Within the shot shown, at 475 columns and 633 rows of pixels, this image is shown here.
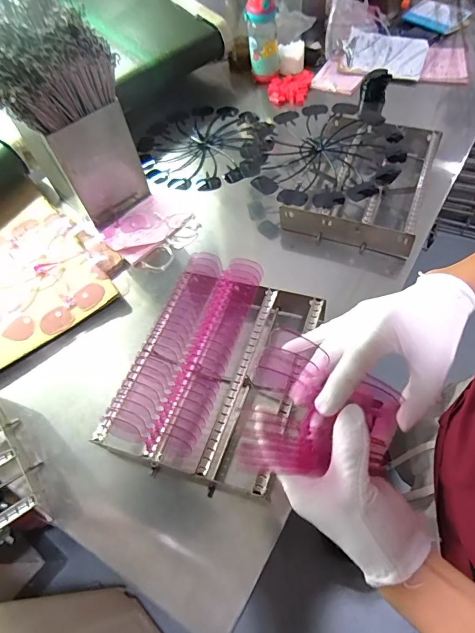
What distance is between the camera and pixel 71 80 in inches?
24.36

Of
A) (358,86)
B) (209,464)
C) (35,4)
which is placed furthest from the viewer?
(358,86)

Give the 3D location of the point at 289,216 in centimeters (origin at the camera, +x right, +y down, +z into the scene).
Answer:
(10.2, -19.0, 72.6)

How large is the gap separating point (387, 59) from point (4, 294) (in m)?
1.117

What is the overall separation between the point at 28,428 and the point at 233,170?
26.43 inches

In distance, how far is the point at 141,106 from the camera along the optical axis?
1002mm

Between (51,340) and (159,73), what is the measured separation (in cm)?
73.5

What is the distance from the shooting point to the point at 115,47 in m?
0.994

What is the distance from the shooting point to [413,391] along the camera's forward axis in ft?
0.925

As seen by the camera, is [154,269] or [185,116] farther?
[185,116]

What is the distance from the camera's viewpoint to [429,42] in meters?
1.046

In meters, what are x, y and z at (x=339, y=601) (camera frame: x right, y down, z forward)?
(0.312, 0.871, 1.067)

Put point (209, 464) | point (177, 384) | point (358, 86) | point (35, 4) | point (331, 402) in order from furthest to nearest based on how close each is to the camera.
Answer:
point (358, 86)
point (35, 4)
point (177, 384)
point (209, 464)
point (331, 402)

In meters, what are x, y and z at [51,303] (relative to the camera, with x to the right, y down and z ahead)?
(-0.334, -0.021, 0.708)

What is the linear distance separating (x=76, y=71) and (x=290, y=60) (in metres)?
0.700

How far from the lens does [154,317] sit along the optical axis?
688 mm

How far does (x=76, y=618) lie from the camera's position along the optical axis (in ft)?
2.370

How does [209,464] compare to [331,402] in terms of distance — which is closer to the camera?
[331,402]

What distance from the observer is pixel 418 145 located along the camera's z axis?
0.789 m

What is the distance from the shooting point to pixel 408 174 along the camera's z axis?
83.5cm

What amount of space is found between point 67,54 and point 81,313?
1.271 ft

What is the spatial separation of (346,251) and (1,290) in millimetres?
652

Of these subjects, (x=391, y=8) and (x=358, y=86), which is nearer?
(x=358, y=86)
